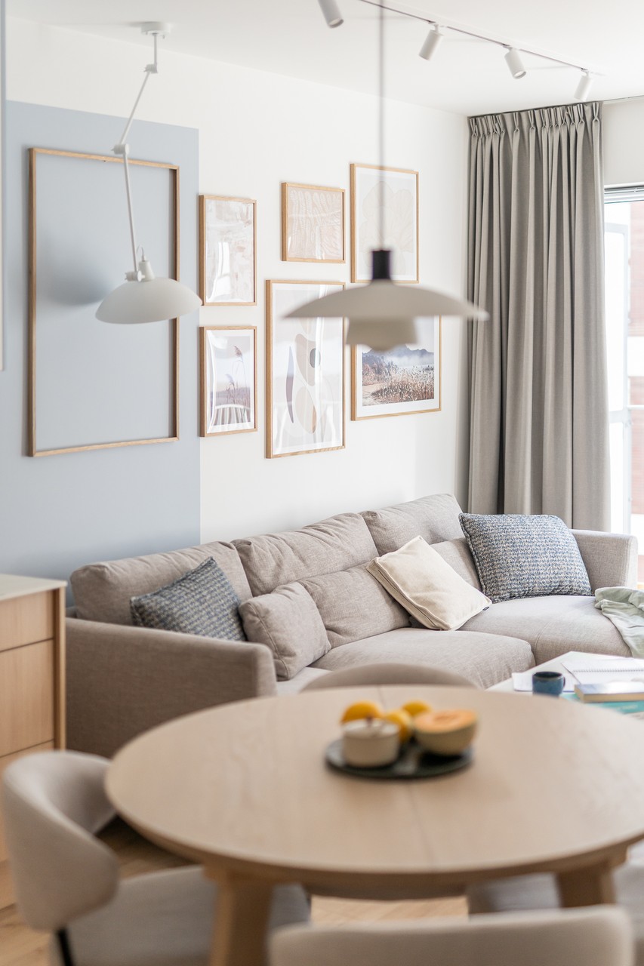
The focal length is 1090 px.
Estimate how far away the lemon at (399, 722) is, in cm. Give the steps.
Endpoints: (386, 711), (408, 740)
Real span ≈ 6.7 cm
Span in pixels = √((408 - 386)² + (740 - 711)²) = 36 px
Depth = focal length · real span / span in pixels = 1090 · 6.7 / 36 = 202.9 cm
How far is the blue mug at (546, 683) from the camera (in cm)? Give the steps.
Endpoints: (531, 683), (565, 683)
Real span ≈ 9.0 cm
Span in pixels = 565 - 531 = 34 px
Depth = focal length · real span / span in pixels = 1090 · 9.0 / 34 = 288.5 cm
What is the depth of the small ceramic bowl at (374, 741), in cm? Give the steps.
Endpoints: (341, 743), (400, 743)
Real span ≈ 10.4 cm
Span in pixels = 400 - 341 = 59 px
Depth = focal length · real span / span in pixels = 1090 · 10.4 / 59 = 192.1 cm
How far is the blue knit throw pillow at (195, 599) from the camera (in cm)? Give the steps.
Endpoints: (130, 601), (239, 601)
Real span ≈ 36.0 cm
Span in pixels = 239 - 130 = 109 px
Depth = focal length · real span / span in pixels = 1090 · 36.0 / 109 = 360.0 cm
